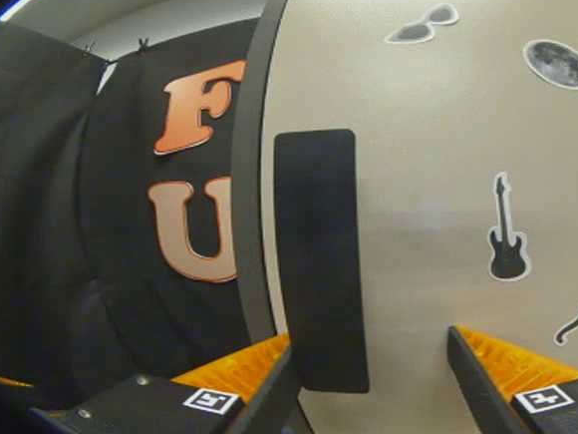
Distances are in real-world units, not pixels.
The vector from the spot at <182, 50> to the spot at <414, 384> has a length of 97 cm.
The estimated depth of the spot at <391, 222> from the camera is 13 cm.
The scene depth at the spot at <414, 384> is 13 cm.
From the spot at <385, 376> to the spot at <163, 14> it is 114 cm.
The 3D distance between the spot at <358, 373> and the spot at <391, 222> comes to 7 cm.
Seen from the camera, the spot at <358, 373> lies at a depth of 11 cm.
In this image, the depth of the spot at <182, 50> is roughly 76 cm.
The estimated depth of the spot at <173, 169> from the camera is 71 cm.
